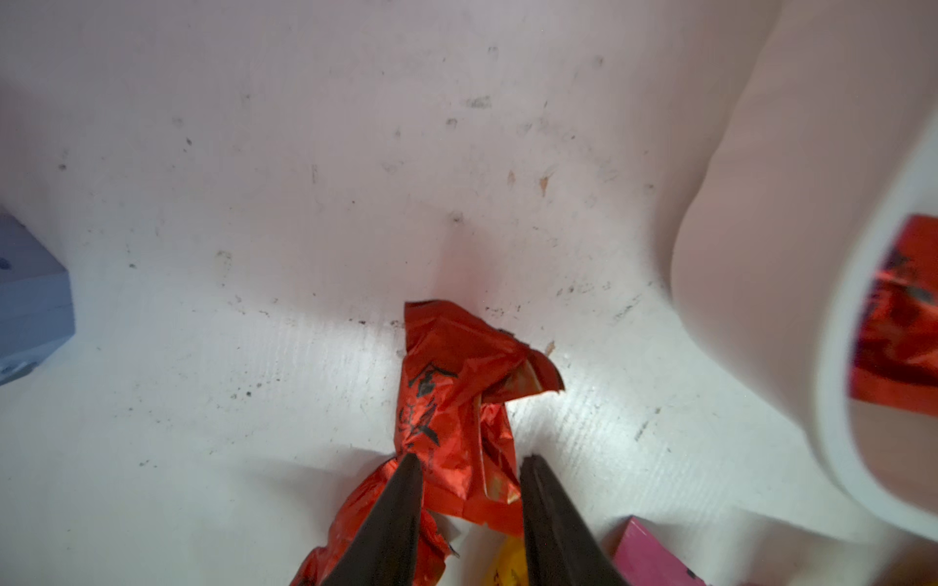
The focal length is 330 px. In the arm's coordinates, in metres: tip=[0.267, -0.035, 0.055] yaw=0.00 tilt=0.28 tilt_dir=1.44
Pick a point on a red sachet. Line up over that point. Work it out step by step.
Red sachet: pixel (470, 369)
Where the gripper would land: (467, 431)
Error right in the picture: about 0.001 m
Error up in the picture: about 0.021 m
Picture right, in the arm's axes = (cos(yaw), sin(yaw)) = (cos(0.00), sin(0.00)) = (1.000, 0.000)
Picture up, in the arm's axes = (-sin(yaw), cos(yaw)) = (0.000, 1.000)
Move = error right * picture right + error up * picture up = 0.001 * (1.000, 0.000) + 0.021 * (0.000, 1.000) = (0.001, 0.021) m
Goal = tip + move = (0.267, -0.035) + (0.001, 0.021) = (0.268, -0.014) m
Distance to move = sqrt(0.001^2 + 0.021^2) = 0.021 m
Lined up before the move (within 0.02 m)? 0.021 >= 0.02, so no
